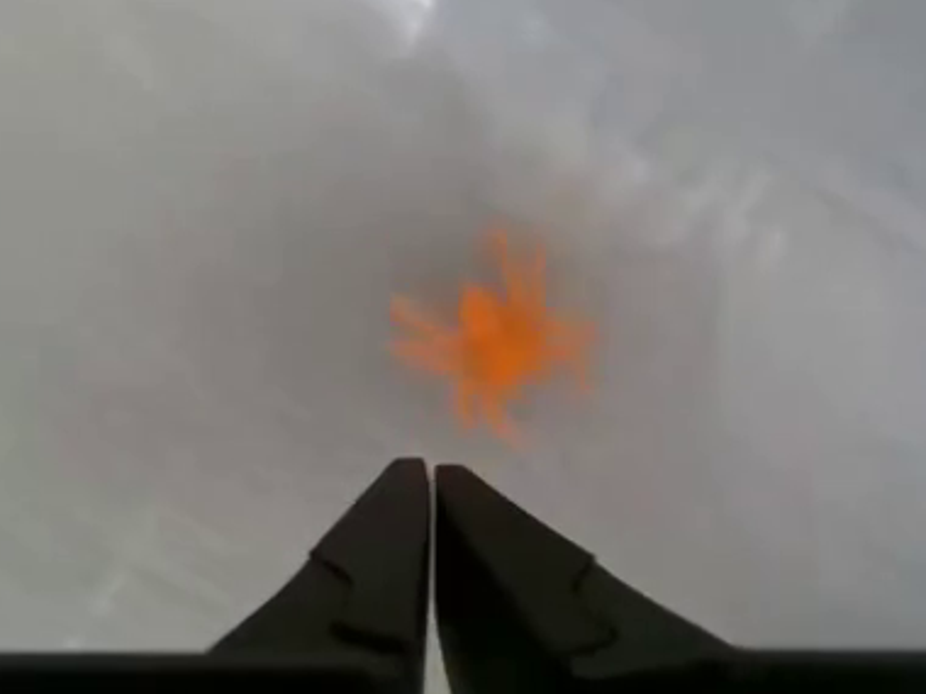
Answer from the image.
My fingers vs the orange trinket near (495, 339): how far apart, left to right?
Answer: Right 0.010m
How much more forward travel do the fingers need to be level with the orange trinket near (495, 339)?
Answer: 0.021m
